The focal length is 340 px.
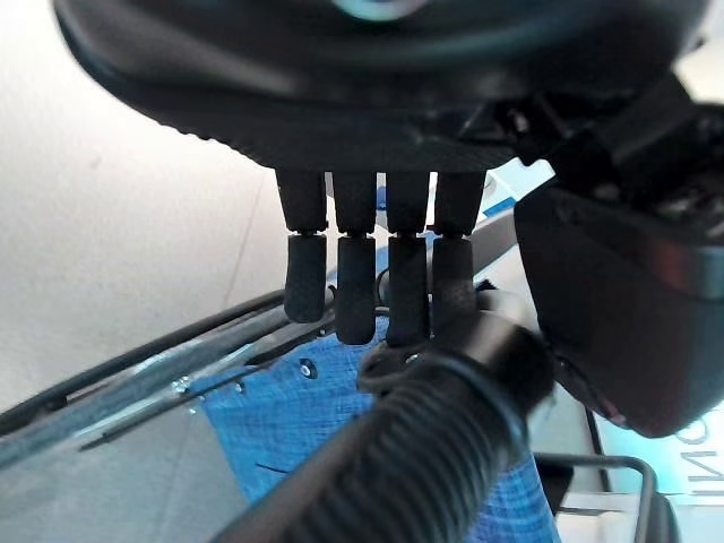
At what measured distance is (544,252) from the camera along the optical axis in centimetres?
7.2

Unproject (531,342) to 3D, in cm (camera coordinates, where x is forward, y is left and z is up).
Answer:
(8.2, -3.6, -1.5)

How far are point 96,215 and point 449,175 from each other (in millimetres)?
838

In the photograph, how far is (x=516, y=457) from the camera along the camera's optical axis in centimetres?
7.0

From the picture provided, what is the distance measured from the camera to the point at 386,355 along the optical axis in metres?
0.11

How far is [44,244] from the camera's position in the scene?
62.5 centimetres

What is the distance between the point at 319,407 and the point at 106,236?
70.2 cm

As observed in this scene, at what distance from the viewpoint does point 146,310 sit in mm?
695

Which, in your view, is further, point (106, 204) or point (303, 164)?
point (106, 204)

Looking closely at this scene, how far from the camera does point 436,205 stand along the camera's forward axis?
5.25 inches

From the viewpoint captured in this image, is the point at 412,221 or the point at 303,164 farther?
the point at 412,221

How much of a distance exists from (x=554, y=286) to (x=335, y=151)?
55 millimetres

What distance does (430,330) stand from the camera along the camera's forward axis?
0.405ft

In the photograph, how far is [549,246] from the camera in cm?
7.0

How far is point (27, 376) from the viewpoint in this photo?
0.54 meters

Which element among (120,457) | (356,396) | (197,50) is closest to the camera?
(197,50)

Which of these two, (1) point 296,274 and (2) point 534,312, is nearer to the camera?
(2) point 534,312

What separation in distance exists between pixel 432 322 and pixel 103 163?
91.3 cm

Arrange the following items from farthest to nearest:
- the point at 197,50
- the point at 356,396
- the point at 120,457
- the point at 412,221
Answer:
1. the point at 120,457
2. the point at 356,396
3. the point at 412,221
4. the point at 197,50

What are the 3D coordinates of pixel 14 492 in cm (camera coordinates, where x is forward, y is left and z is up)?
(48.7, 53.9, -31.2)

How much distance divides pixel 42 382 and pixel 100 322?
0.416ft

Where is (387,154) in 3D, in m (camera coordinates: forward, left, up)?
(0.072, -0.002, 0.026)

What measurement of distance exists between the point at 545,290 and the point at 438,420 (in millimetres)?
39
